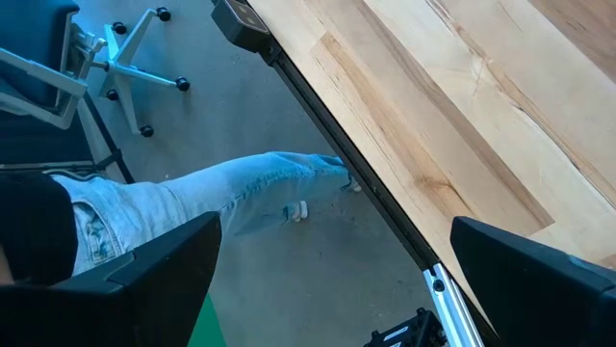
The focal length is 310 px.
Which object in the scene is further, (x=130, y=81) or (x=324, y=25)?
(x=130, y=81)

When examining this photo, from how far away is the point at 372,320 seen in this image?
121.4cm

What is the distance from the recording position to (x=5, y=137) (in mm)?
1755

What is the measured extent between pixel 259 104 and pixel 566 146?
4.216ft

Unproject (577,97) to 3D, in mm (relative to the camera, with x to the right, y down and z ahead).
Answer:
(201, -58, 237)

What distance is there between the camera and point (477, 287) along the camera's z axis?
9.3cm

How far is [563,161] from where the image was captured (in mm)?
244

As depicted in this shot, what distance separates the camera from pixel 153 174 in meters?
1.841

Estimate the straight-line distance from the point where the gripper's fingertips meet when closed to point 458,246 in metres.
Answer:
0.039

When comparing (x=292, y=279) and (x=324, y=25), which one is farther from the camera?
(x=292, y=279)

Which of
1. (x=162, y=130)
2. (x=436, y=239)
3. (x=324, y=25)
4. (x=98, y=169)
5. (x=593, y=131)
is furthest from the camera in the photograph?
(x=98, y=169)

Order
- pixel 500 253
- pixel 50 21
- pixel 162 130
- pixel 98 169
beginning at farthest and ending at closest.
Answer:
pixel 98 169
pixel 162 130
pixel 50 21
pixel 500 253

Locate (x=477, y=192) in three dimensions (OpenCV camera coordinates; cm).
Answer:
(14.5, 1.6, 27.6)

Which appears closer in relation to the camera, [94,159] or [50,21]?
[50,21]

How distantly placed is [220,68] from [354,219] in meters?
0.960

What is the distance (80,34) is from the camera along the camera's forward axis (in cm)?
133.8

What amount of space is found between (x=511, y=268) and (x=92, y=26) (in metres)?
2.592

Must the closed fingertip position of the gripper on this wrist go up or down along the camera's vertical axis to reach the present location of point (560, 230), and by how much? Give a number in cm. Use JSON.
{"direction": "down", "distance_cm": 2.7}

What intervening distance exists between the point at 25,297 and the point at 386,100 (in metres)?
0.301

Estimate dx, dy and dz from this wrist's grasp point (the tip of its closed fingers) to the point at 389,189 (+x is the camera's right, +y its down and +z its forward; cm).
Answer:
(6.5, -0.3, 20.5)

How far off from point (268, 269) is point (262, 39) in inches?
49.44

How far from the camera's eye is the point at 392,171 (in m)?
0.311

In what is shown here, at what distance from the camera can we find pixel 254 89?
142.1 centimetres

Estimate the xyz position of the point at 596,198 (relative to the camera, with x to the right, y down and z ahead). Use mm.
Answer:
(215, 18, 236)

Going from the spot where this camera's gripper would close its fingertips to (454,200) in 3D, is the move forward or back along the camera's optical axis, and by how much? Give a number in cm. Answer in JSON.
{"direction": "forward", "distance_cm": 17.6}

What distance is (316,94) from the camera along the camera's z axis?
343mm

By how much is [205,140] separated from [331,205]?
773 millimetres
